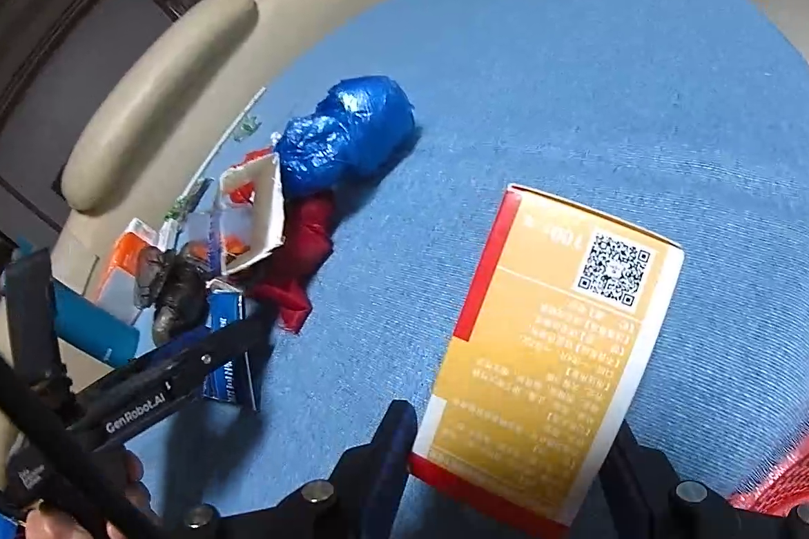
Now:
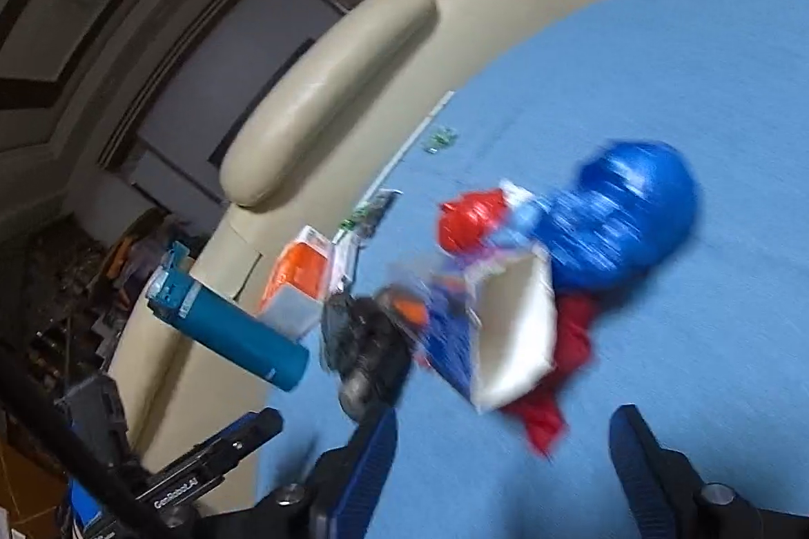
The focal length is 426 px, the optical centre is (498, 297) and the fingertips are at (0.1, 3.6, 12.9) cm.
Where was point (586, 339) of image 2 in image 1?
[325, 237]
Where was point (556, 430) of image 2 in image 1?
[302, 310]
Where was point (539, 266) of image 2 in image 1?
[274, 171]
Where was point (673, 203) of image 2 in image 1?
[383, 115]
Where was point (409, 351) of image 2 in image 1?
[206, 289]
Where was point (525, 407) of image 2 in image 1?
[278, 295]
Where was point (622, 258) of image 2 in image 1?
[338, 158]
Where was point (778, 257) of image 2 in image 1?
[479, 145]
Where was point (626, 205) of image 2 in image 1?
[342, 120]
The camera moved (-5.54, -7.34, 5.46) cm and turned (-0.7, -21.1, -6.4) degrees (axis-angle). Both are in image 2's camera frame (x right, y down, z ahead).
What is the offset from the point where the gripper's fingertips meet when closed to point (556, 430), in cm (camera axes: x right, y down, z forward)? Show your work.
In image 1: (302, 310)
Lens distortion: small
Corrected for the turn = (302, 310) rotated by (0.7, 21.1, 6.4) degrees = (471, 292)
Shift in y = 292 - 430 = -138 px
Pixels from centre = 292 - 297 = -5 px
Depth = (focal length * move down - pixels from centre * move ahead) / shift = (426 * (-7.34) - (-5) * 5.46) / (-138) = (-3126.84 - (-27.3)) / (-138) = -3099.54 / (-138) = 22.5 cm
Right of the camera ≈ 3.2 cm
Down from the camera ≈ 7.4 cm
From the fingertips = (right, down, depth) - fingertips = (3.2, 7.4, 22.5) - (0.1, 3.6, 12.9) = (3.1, 3.8, 9.6) cm
Would closing now pinch that exact spot? no
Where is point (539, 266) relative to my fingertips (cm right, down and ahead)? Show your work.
In image 1: (274, 171)
Lens distortion: too large to triangulate
Depth ≈ 19.3 cm
Right of the camera = (x - centre x) * depth / focal length = (539 - 498) * 19.3 / 426 = 1.9 cm
Down from the camera = (y - centre y) * depth / focal length = (266 - 297) * 19.3 / 426 = -1.4 cm
From the fingertips = (right, down, depth) - fingertips = (1.9, -1.4, 19.3) - (0.1, 3.6, 12.9) = (1.8, -5.0, 6.4) cm
Would closing now pinch that exact spot? no
